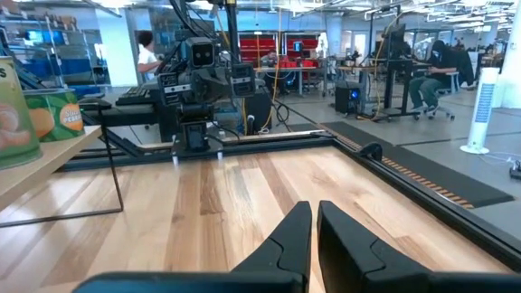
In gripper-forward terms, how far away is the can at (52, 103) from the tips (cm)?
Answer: 26.2 centimeters
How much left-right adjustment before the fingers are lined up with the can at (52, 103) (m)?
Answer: left by 0.295 meters
